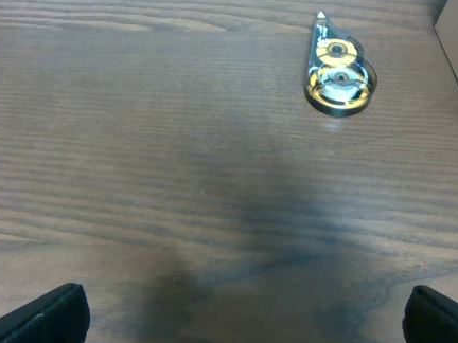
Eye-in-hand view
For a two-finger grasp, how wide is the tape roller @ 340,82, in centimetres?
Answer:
4.6 cm
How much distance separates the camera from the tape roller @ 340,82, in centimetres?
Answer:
22.8 cm
